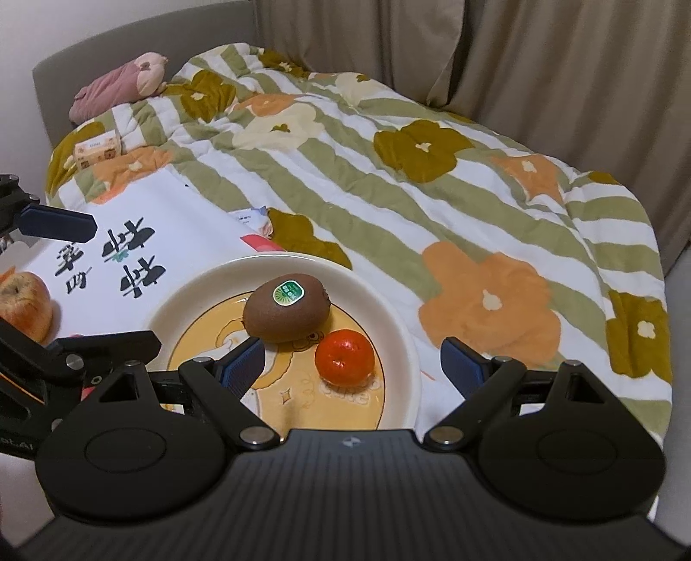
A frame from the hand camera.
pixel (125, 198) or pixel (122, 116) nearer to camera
pixel (125, 198)
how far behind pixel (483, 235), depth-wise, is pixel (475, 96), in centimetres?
about 35.2 centimeters
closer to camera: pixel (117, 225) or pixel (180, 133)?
pixel (117, 225)
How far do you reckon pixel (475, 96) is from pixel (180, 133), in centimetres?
about 96.3 centimeters
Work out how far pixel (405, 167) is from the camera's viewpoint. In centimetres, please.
about 73.3 centimeters
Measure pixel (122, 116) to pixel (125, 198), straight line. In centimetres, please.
about 71.4 centimeters
